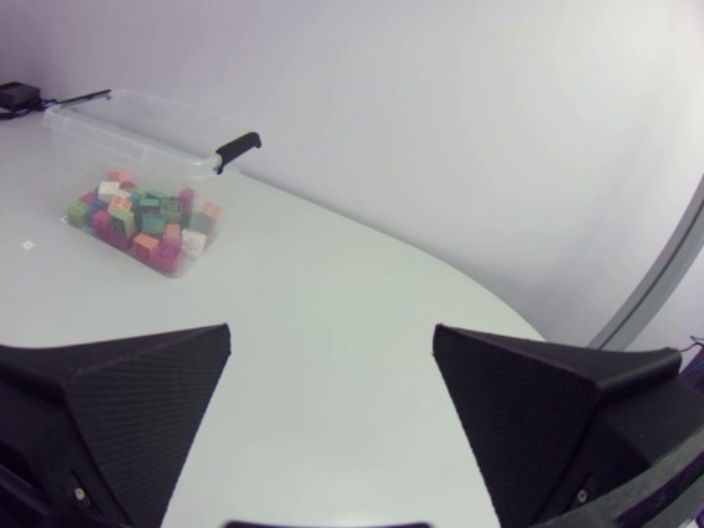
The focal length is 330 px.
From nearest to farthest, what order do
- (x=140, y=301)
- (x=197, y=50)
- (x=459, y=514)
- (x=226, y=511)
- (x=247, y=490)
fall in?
1. (x=226, y=511)
2. (x=247, y=490)
3. (x=459, y=514)
4. (x=140, y=301)
5. (x=197, y=50)

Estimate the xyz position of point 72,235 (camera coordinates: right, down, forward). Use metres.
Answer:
(-0.402, -0.036, 0.356)

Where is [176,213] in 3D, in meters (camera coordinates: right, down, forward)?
(-0.190, -0.054, 0.324)

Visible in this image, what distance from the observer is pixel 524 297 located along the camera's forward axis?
0.76m

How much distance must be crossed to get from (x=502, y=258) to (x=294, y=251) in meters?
0.48

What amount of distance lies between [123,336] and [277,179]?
499 mm

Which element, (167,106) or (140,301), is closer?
(140,301)

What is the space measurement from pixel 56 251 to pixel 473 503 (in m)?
0.61

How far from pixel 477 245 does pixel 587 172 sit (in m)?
0.31

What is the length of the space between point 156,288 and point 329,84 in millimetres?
489

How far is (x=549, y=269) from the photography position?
0.71 metres

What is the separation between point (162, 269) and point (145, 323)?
0.09 meters

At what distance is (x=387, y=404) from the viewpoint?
37.3 cm

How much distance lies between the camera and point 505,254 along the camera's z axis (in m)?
0.72

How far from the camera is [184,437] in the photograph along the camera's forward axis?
7.0 centimetres

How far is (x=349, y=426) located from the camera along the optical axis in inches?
12.99

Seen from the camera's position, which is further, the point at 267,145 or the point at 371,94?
the point at 267,145

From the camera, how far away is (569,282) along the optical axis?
2.365 ft

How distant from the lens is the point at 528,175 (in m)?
0.61

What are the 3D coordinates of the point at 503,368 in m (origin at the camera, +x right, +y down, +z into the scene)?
(0.034, 0.024, 0.067)

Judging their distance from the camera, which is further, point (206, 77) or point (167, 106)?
point (206, 77)

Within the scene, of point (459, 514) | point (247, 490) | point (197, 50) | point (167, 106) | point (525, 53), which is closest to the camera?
point (247, 490)

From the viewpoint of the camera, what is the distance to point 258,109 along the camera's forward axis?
63.1 cm
